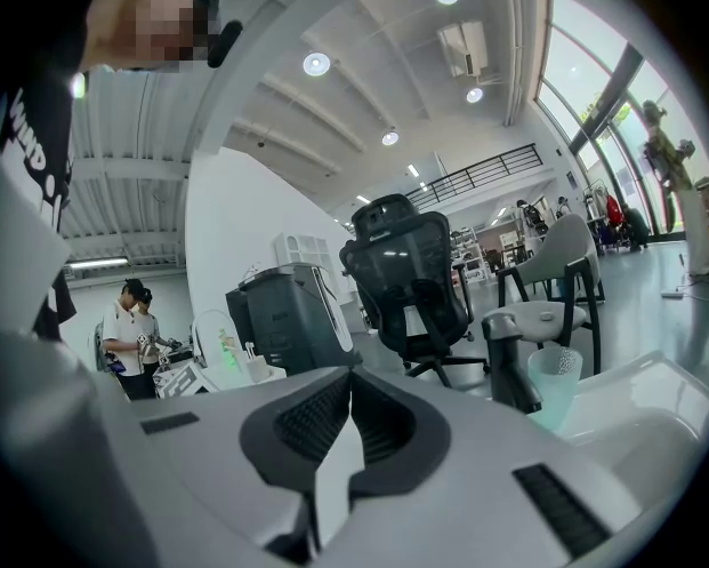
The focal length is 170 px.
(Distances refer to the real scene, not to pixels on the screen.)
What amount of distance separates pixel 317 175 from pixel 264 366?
6879 millimetres

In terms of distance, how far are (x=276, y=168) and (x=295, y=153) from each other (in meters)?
0.831

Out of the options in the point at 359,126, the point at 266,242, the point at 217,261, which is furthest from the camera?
the point at 359,126

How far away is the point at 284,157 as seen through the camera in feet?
15.649

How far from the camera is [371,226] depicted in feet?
2.282

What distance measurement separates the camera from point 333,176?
5969mm

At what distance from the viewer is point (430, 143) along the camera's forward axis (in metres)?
4.458

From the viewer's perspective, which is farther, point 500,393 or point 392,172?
point 392,172

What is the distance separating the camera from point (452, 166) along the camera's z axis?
451.8cm

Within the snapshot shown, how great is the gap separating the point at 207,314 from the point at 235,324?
0.235m

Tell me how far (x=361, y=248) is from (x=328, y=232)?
9.894 feet

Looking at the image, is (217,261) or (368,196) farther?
(368,196)

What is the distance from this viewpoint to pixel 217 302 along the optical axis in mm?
1069

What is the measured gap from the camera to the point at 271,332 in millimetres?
1100

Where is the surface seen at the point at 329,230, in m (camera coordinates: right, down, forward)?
(-0.550, -1.174, 3.641)

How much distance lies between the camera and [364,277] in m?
0.859

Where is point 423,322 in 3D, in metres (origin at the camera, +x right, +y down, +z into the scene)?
(0.321, 0.183, 0.764)

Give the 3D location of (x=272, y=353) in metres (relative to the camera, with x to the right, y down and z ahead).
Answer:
(-0.571, 0.484, 1.082)

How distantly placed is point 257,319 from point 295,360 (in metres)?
0.435

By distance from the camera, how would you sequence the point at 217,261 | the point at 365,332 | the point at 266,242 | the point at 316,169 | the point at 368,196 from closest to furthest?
the point at 217,261 → the point at 266,242 → the point at 365,332 → the point at 316,169 → the point at 368,196

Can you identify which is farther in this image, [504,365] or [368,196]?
[368,196]

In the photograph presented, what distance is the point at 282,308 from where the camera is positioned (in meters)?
1.089

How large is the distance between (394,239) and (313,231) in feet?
9.283
